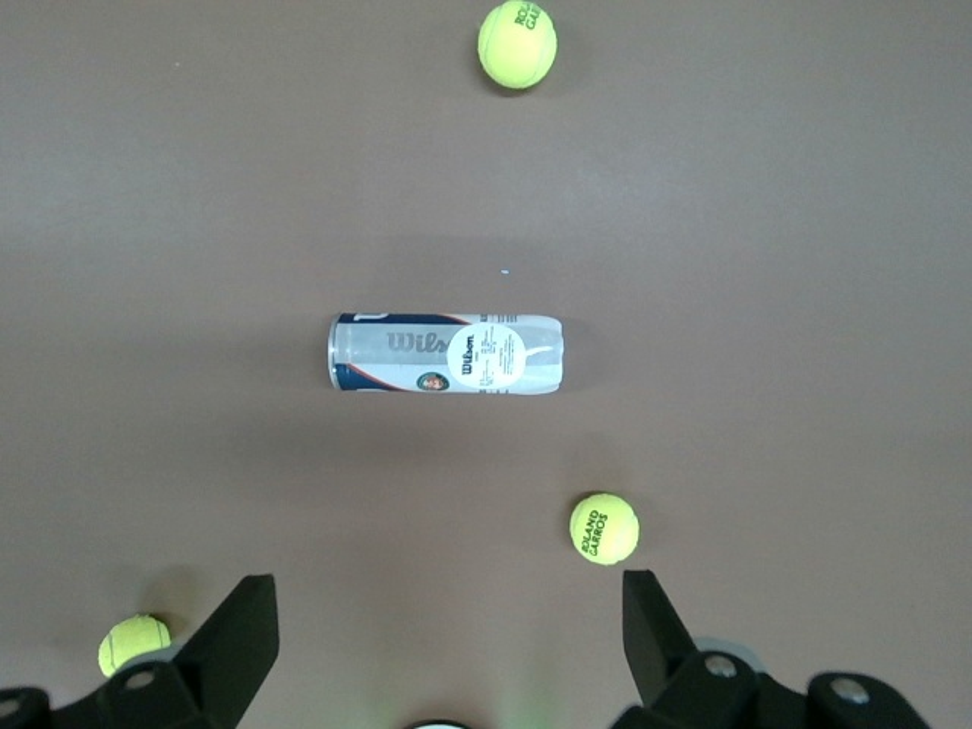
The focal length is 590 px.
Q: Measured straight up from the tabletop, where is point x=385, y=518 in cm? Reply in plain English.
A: Measured up from the tabletop, point x=385, y=518 is at 0.0 cm.
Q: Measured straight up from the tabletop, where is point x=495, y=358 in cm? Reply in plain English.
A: Measured up from the tabletop, point x=495, y=358 is at 6.9 cm.
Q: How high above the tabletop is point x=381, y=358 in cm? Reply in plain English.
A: Point x=381, y=358 is 7.2 cm above the tabletop.
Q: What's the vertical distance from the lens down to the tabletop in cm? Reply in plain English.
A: The lens's height over the tabletop is 58.9 cm.
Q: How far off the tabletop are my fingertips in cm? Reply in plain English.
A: The tool tip's height over the tabletop is 43.9 cm.
